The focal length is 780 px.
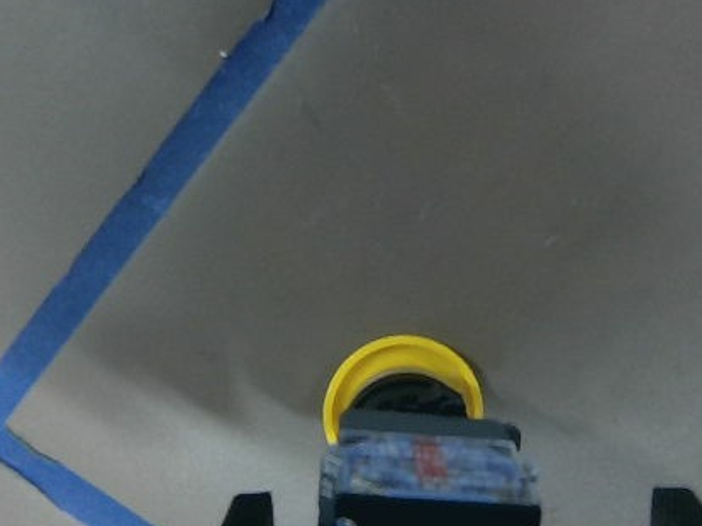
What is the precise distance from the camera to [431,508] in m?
0.130

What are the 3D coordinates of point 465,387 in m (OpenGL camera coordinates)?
(0.027, -0.030, -0.188)

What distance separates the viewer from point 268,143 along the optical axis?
0.591 ft

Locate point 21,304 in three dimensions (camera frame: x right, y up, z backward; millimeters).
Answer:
(-76, -9, -187)

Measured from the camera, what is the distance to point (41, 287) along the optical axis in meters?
0.186

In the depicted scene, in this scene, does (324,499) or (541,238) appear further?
(541,238)

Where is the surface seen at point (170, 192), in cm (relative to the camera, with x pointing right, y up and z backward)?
(-4.1, 1.6, -18.2)

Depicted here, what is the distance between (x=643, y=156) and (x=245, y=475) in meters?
0.123

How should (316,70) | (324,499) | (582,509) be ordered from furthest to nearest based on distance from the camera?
(582,509) > (316,70) > (324,499)

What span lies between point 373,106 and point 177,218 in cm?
5.2

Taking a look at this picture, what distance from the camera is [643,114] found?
0.587 ft

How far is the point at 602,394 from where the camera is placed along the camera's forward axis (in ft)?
0.629

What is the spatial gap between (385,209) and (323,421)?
54mm

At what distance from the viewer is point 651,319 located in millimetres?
188

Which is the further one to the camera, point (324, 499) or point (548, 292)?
point (548, 292)

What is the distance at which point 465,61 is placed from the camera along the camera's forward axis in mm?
176

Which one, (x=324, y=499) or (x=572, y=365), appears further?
(x=572, y=365)

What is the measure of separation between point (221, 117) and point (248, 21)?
22 millimetres

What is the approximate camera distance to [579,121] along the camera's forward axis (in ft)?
0.588

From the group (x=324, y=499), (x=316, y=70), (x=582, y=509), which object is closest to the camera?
(x=324, y=499)

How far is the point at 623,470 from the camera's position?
196 mm

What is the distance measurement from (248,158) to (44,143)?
0.148ft
